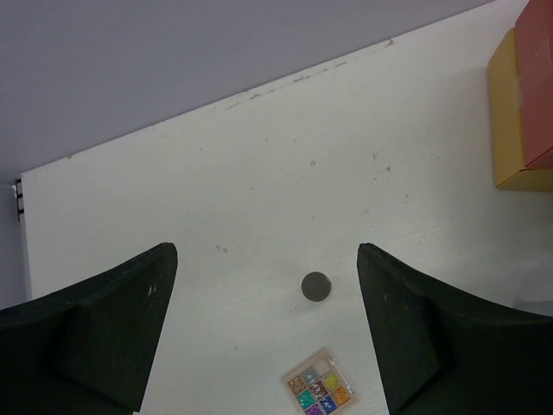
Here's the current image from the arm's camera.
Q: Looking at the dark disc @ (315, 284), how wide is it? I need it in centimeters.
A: 2.8 cm
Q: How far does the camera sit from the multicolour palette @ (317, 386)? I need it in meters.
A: 0.419 m
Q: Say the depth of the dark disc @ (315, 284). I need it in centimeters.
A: 34.0 cm
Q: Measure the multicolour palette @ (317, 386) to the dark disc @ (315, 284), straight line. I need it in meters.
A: 0.165 m
